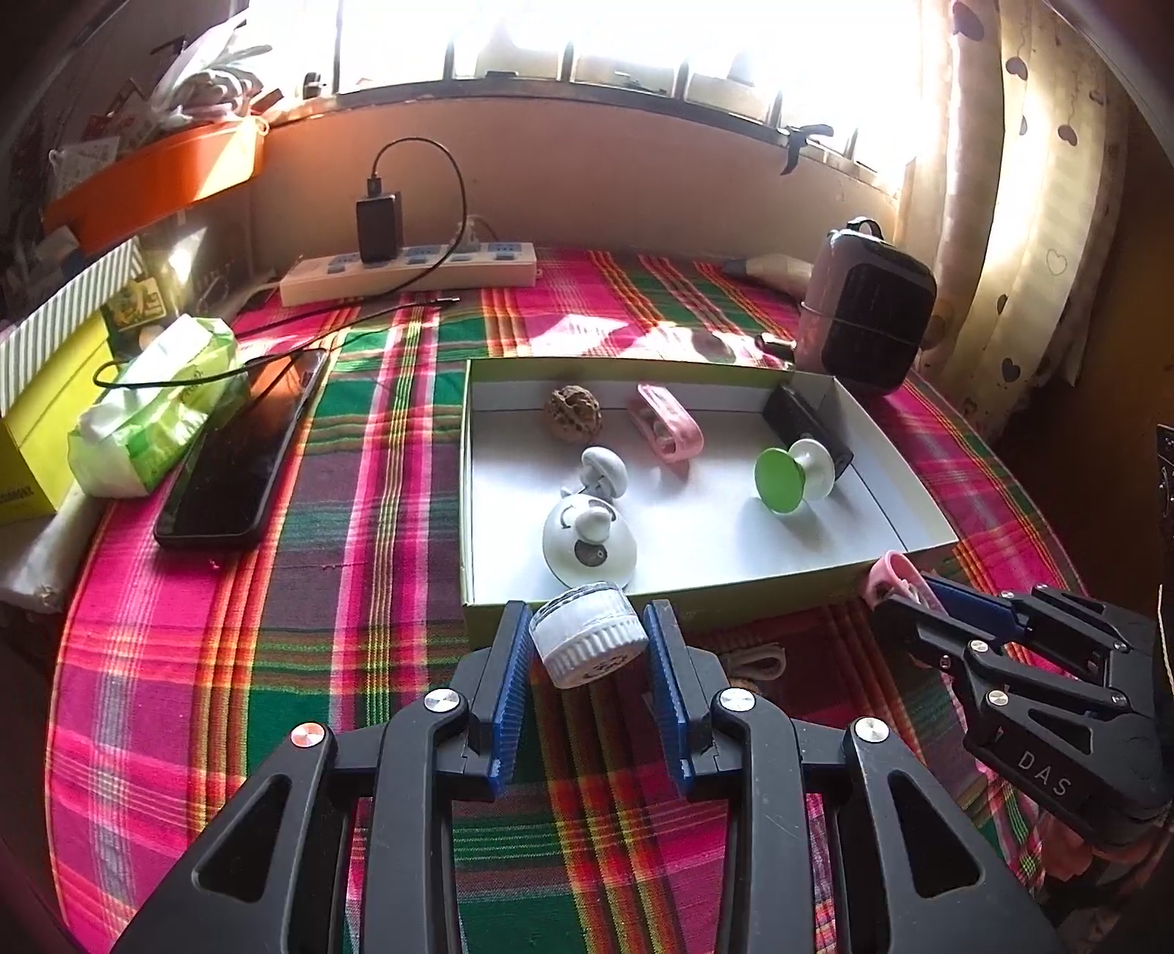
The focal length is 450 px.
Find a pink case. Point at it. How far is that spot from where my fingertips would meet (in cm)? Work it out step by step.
Where the fingertips would meet: at (586, 616), depth ≈ 13.1 cm
Pink case: at (679, 439), depth ≈ 22.2 cm
Ahead = object depth − fingertip depth = 22.2 − 13.1 = 9.1 cm
Right of the fingertips ≈ 4.6 cm
Down from the fingertips ≈ -6.5 cm
Total distance = √(ahead² + right² + down²) = √(9.1² + 4.6² + (-6.5)²) = 12.1 cm
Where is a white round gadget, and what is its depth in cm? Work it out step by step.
Pixel: (588, 630)
Opposite edges: (540, 657), (633, 608)
Size in the image = √((633 − 540)² + (657 − 608)²) = 105 px
Real size ≈ 2.6 cm
Depth = focal length × real size / size in the image = 450 × 2.6 / 105 = 11.1 cm
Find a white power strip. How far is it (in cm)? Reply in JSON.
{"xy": [499, 263], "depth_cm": 36.3}
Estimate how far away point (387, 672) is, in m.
0.144
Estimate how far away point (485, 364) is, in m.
0.223
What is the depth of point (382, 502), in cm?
19.6
